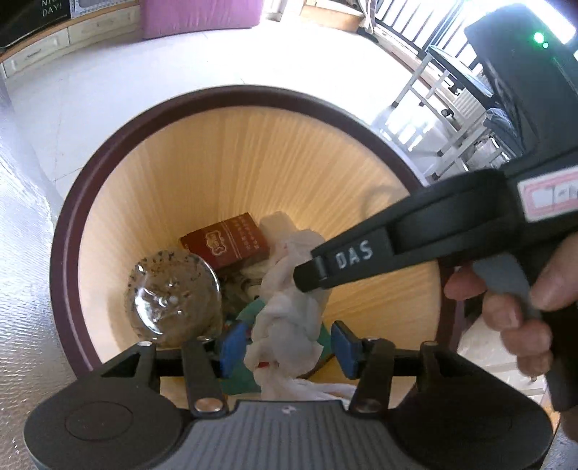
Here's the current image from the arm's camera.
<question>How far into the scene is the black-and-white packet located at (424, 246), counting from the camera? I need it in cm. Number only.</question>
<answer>black-and-white packet not visible</answer>
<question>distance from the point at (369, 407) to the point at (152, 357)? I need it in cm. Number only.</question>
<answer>7.4</answer>
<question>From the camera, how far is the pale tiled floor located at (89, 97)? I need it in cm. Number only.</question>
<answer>68.7</answer>
